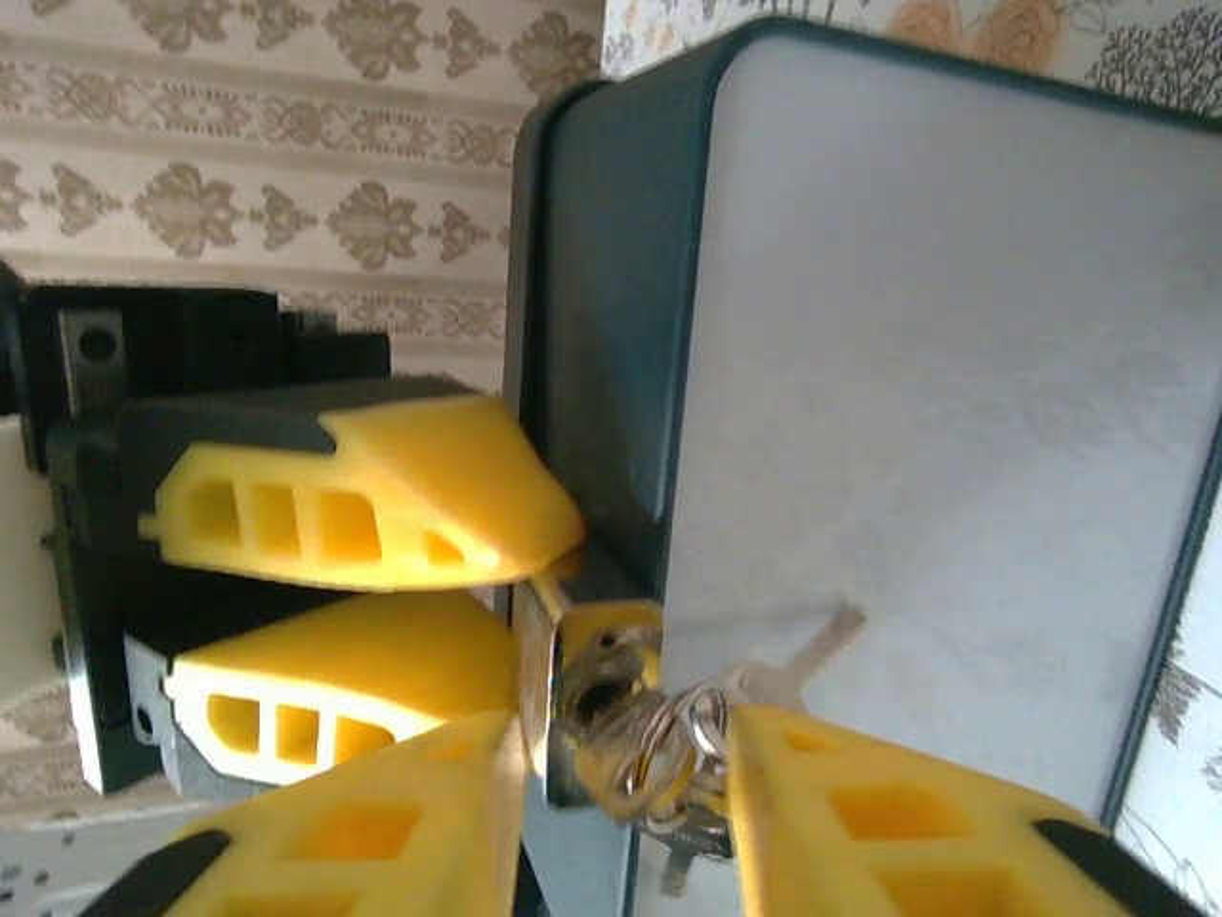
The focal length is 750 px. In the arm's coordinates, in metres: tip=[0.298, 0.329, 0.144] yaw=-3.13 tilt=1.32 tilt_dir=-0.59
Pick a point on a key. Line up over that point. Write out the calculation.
Key: pixel (678, 793)
Spot straight below the gripper: (626, 742)
Offset right in the image ≈ 0.002 m
Offset up in the image ≈ -0.006 m
Image right, in the arm's axes = (cos(yaw), sin(yaw)) = (cos(-3.13), sin(-3.13)) = (-1.000, -0.012)
Image up, in the arm's axes = (-sin(yaw), cos(yaw)) = (0.012, -1.000)
Move = offset right × image right + offset up × image up = 0.002 × (-1.000, -0.012) + (-0.006) × (0.012, -1.000) = (-0.002, 0.006) m
Target = tip + move = (0.298, 0.329) + (-0.002, 0.006) = (0.296, 0.335) m
Distance to move = √((-0.002)² + 0.006²) = 0.006 m
Lined up already (within 0.02 m)? 0.006 < 0.02, so yes
